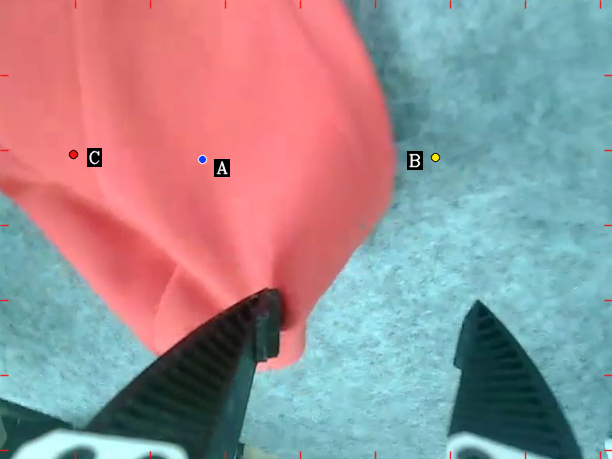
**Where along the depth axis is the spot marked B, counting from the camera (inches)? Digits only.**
5.8

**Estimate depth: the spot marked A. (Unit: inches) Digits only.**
5.8

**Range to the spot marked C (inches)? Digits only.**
5.9

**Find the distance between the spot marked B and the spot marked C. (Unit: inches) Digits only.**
4.7

